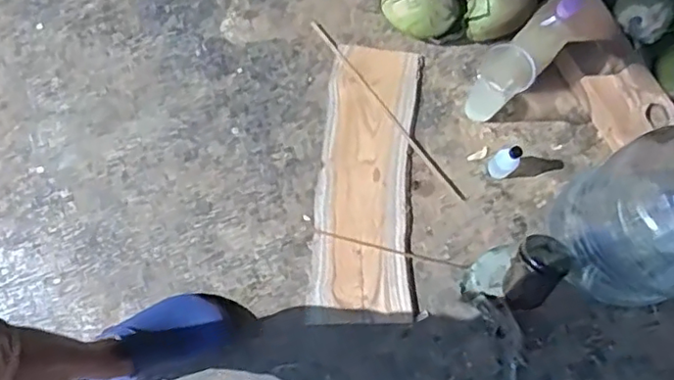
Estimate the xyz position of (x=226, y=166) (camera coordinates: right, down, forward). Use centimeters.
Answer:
(-19.9, -4.2, 107.7)

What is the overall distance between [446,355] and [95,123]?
74.5 centimetres

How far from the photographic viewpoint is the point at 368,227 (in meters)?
1.056

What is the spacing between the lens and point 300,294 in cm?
102.4

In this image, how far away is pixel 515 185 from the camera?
1.095 metres

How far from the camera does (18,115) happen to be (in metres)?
1.080

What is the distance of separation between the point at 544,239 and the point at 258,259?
48.0 cm

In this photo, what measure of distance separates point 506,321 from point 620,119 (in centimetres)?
43.3

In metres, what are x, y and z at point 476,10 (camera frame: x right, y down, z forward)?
(0.257, -0.331, 1.097)

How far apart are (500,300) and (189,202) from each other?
1.847 feet

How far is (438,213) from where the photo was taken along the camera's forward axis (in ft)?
3.531

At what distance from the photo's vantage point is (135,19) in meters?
1.134

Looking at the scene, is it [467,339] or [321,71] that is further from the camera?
[321,71]

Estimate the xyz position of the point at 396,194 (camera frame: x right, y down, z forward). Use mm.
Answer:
(107, 8, 1075)

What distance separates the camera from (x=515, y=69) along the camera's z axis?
1.016 meters

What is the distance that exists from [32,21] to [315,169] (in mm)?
606

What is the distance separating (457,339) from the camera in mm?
1014

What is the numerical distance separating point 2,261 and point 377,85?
736 millimetres

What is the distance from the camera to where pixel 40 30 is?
3.672 feet

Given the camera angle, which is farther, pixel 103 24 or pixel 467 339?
pixel 103 24
